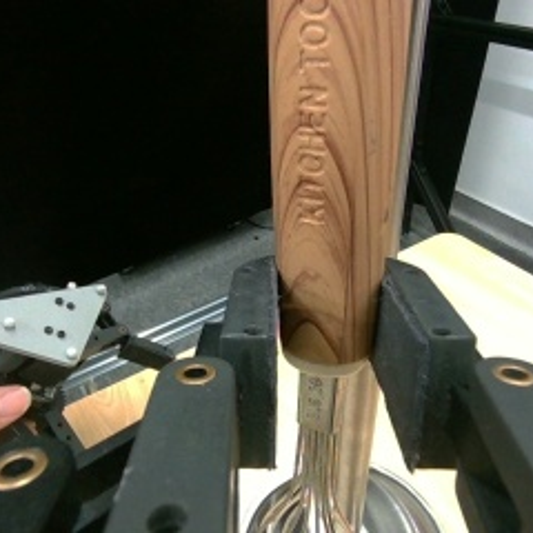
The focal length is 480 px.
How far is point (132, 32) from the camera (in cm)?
113.2
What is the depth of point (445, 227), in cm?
145.4
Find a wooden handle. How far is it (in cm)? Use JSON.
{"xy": [338, 38], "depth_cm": 7.8}
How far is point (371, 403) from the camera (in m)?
0.219
